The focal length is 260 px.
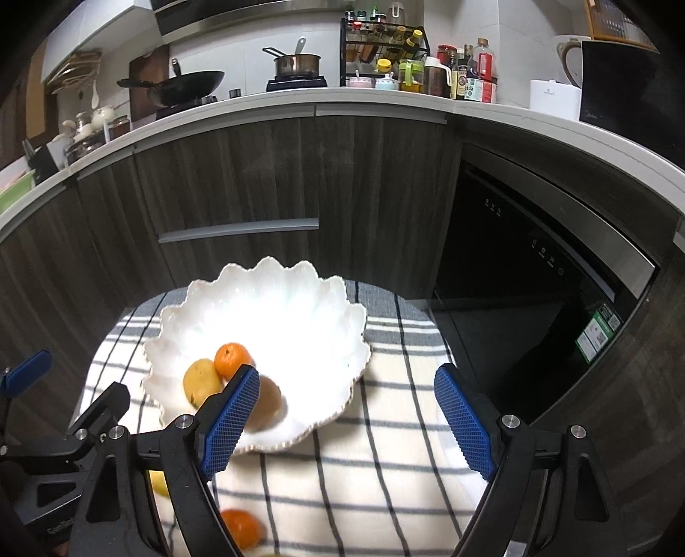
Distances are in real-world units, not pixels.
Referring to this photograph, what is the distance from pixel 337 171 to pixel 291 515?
0.745 m

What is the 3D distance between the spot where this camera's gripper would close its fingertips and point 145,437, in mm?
98

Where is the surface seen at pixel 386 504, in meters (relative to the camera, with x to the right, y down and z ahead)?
(0.039, 0.207, 0.199)

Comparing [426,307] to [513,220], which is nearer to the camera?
[513,220]

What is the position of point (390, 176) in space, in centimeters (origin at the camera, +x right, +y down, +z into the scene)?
(12.4, -33.9, 69.3)

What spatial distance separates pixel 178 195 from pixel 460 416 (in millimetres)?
889

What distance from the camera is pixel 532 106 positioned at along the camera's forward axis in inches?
19.37

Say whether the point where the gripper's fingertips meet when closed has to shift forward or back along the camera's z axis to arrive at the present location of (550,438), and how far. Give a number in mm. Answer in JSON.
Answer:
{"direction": "back", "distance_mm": 70}

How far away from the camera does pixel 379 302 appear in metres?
0.424

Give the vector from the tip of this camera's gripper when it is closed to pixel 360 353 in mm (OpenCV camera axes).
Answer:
(14, 27, 154)

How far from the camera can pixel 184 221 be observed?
28.64 inches

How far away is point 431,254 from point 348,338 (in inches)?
25.92

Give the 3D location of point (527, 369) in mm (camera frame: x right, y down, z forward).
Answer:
(354, 146, 416)

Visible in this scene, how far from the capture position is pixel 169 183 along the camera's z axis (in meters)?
0.633

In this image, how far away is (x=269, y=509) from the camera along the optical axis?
192 millimetres

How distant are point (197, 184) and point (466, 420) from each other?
0.847 metres

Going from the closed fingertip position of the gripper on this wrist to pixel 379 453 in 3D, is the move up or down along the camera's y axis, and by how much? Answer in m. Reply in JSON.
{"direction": "down", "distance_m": 0.133}

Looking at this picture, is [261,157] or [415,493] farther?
[261,157]

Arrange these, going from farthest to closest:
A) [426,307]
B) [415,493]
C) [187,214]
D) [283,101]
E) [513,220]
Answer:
[426,307], [187,214], [283,101], [513,220], [415,493]

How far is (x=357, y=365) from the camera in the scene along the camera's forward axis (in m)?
0.275

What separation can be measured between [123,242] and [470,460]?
1.142 meters

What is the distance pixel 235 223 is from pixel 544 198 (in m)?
0.810

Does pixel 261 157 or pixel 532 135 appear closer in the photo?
pixel 532 135

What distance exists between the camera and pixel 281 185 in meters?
0.693

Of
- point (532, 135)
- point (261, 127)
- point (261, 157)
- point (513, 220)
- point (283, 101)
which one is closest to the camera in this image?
point (532, 135)

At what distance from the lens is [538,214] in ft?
1.178

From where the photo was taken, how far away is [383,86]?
2.313 feet
